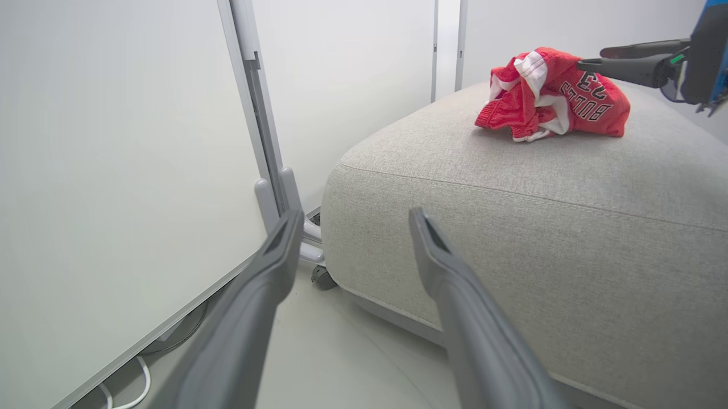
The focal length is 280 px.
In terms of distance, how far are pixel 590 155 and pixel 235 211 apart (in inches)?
23.70

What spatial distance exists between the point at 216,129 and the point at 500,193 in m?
0.495

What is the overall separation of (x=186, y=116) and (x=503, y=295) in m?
0.549

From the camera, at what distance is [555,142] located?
0.339m

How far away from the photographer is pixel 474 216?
31.2 centimetres

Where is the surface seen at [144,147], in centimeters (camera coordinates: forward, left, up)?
(42.4, 34.3, 7.4)

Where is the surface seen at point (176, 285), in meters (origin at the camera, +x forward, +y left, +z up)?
(0.505, 0.346, -0.167)

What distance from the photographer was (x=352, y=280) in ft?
1.525

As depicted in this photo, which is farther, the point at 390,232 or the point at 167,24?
the point at 167,24

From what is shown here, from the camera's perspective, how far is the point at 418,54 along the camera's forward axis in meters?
1.223

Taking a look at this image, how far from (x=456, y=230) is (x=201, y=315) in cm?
58.4

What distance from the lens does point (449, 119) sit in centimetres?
48.0

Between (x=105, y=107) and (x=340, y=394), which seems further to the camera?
(x=340, y=394)

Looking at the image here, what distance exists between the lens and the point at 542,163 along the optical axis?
0.311 m

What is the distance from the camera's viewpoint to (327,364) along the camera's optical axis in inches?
19.25

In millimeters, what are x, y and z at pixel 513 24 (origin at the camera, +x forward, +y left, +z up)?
(1075, -585, 671)

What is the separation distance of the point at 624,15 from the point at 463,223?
1.105 metres

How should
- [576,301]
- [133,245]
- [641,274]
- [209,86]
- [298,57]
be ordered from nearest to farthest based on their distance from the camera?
[641,274] → [576,301] → [133,245] → [209,86] → [298,57]

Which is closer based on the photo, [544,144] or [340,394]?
[544,144]

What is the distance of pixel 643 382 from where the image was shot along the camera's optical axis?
0.263 m

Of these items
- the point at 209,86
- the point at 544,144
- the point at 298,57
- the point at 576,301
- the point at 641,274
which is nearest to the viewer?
the point at 641,274

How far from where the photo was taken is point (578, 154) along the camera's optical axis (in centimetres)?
31.1

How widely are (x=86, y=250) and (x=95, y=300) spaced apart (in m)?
0.081
